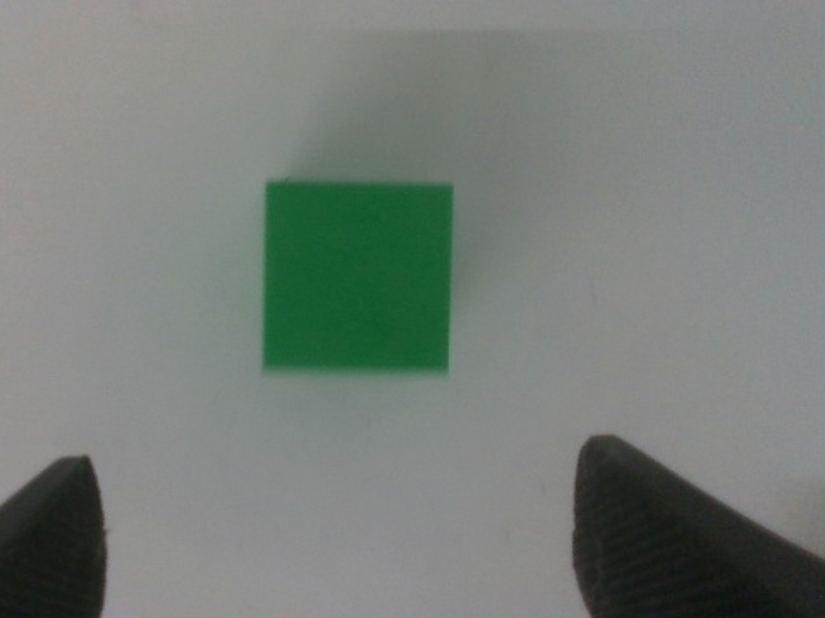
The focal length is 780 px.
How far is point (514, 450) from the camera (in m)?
0.256
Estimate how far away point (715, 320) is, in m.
0.257
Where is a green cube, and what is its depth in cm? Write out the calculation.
Position in the image: (360, 234)
Edge pixels: (264, 274), (448, 277)
Span in pixels = sqrt((448 - 264)^2 + (277 - 274)^2) = 184 px
Real span ≈ 4.6 cm
Distance from the camera = focal length * real span / span in pixels = 780 * 4.6 / 184 = 19.5 cm
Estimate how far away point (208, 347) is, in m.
0.251
